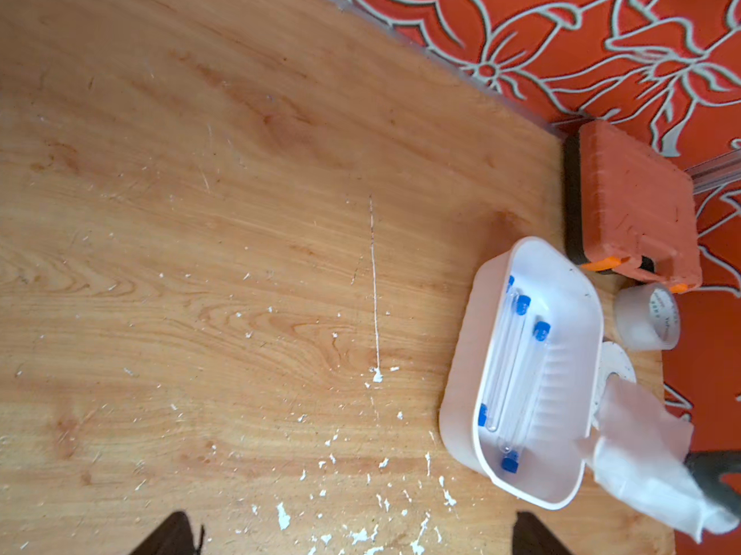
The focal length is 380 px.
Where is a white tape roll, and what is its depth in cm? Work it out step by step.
Location: (648, 317)
Edge pixels: (615, 317), (679, 317)
Apparent size = 679 - 615 = 64 px
Real size: about 9.6 cm
Depth = focal length * real size / apparent size = 380 * 9.6 / 64 = 57.0 cm
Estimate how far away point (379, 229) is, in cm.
39.9
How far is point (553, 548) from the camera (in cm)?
7.9
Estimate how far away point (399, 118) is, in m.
0.433
